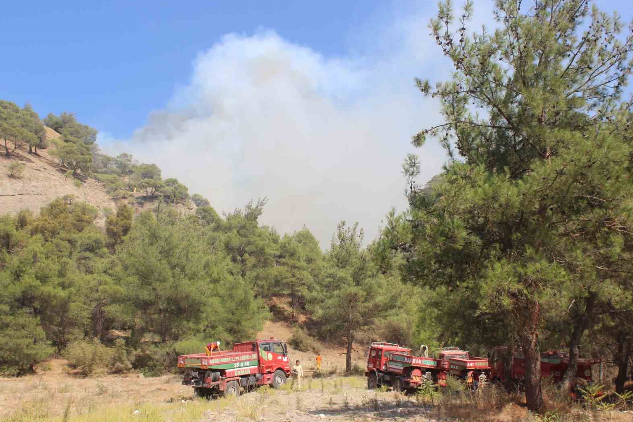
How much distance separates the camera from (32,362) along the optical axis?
27.1m

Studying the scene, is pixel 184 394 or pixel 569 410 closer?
pixel 569 410

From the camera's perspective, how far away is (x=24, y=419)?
354 inches

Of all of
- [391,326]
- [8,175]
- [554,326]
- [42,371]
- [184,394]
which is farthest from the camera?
[8,175]

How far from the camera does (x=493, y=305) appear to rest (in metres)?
8.74

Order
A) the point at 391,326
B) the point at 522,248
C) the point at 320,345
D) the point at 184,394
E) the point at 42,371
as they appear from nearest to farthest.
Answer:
the point at 522,248 → the point at 184,394 → the point at 42,371 → the point at 391,326 → the point at 320,345

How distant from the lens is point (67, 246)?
4365 cm

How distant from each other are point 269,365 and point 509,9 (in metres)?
16.3

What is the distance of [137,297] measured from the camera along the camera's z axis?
27.7 m

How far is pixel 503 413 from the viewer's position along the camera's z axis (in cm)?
1002

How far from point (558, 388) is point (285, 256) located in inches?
1678

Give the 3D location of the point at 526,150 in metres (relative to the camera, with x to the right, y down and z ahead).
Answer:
(5.06, -1.45, 10.68)

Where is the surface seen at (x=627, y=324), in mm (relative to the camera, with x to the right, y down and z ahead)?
(9657, 3531, 13771)

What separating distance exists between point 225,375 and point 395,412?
7.91 metres

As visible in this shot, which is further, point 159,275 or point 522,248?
point 159,275

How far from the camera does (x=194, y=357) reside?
1707cm

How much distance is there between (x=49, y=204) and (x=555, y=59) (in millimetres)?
67709

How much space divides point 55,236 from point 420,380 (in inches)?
1805

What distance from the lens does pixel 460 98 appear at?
1077cm

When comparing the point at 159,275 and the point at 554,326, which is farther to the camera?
the point at 159,275

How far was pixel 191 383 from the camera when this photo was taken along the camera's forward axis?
16918mm

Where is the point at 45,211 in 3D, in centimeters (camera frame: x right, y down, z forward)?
(-3431, 1, 5594)

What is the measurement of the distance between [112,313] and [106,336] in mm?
12091
